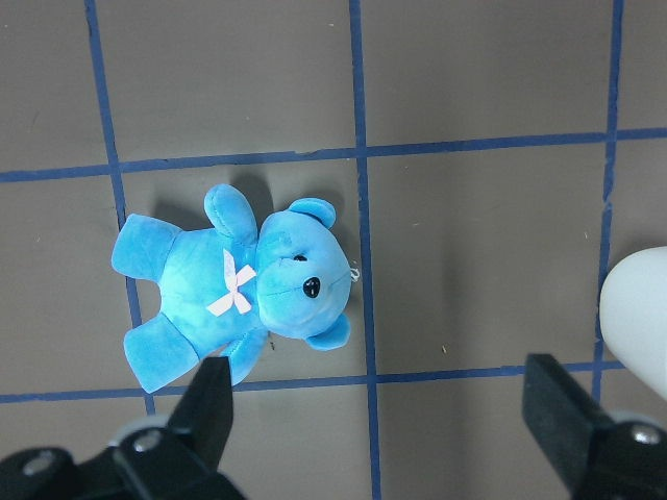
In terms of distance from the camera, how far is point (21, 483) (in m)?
0.093

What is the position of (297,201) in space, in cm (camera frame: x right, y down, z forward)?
(-3.6, -4.7, 44.9)

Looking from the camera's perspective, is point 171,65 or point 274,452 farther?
point 274,452

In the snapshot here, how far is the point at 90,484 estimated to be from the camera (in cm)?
10.2

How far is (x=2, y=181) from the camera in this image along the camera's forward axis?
46.9cm

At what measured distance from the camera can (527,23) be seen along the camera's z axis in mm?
449

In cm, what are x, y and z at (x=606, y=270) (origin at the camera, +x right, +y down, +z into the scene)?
(26.9, 1.8, 48.1)

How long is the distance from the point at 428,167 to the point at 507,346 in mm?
198

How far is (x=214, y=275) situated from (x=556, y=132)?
13.65 inches

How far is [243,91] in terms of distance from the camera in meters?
0.457

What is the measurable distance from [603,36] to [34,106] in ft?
1.776

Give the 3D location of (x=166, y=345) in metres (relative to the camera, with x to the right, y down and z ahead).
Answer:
(-0.148, 0.081, 0.420)

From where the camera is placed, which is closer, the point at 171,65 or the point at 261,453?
the point at 171,65

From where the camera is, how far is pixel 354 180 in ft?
1.534

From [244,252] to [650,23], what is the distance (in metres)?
0.433

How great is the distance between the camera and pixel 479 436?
502mm

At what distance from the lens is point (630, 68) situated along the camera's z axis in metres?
0.455

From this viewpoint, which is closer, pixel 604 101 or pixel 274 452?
pixel 604 101

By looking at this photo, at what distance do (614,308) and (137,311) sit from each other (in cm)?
46.4

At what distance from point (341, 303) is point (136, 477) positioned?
34.6 centimetres

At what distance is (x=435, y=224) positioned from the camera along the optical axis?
18.67 inches
